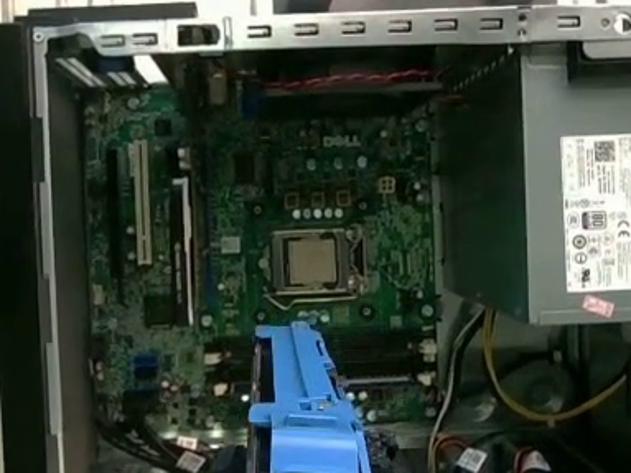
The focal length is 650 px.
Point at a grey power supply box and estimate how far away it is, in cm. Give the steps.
Location: (562, 178)
Endpoints: (560, 46), (565, 323)
Apparent span = sqrt((565 - 560)**2 + (323 - 46)**2) = 277 px
Physical span ~ 13.7 cm
Distance from the camera = focal length * physical span / apparent span = 650 * 13.7 / 277 = 32.1 cm
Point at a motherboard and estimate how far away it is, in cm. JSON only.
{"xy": [236, 218], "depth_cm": 46.0}
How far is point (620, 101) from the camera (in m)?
0.322
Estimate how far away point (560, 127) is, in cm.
32.2
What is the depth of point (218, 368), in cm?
45.1
